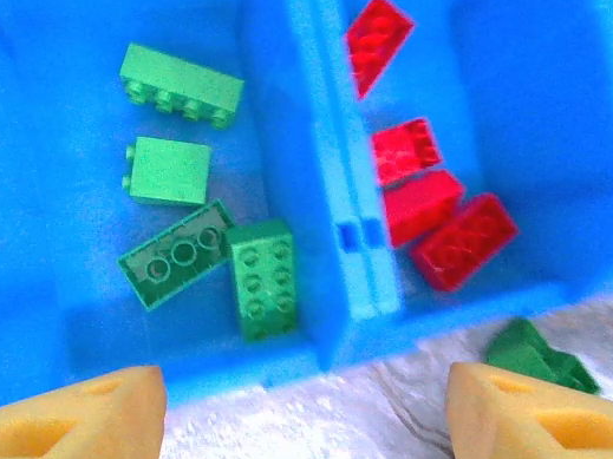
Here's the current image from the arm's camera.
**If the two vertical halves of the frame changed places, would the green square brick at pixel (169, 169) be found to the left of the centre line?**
No

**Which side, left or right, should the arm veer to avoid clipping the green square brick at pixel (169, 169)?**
Right

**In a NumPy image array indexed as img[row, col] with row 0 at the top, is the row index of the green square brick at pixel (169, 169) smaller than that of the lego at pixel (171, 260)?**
Yes

